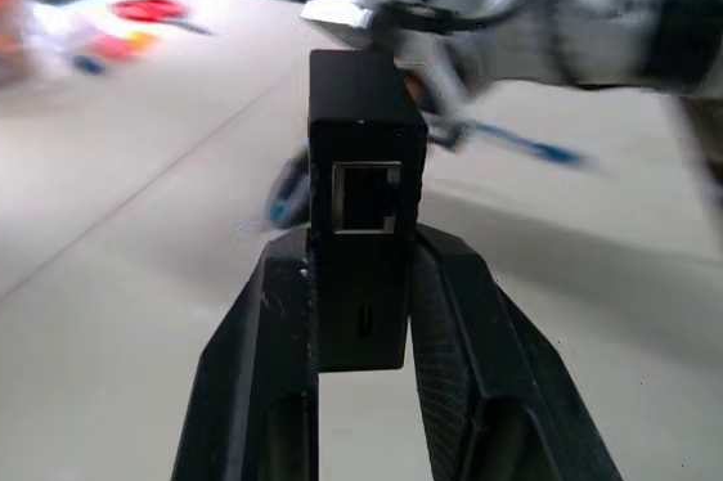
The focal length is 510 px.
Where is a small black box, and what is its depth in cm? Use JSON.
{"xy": [367, 127], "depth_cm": 8.4}
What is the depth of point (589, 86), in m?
0.270
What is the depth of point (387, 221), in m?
0.089
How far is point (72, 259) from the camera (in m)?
0.277
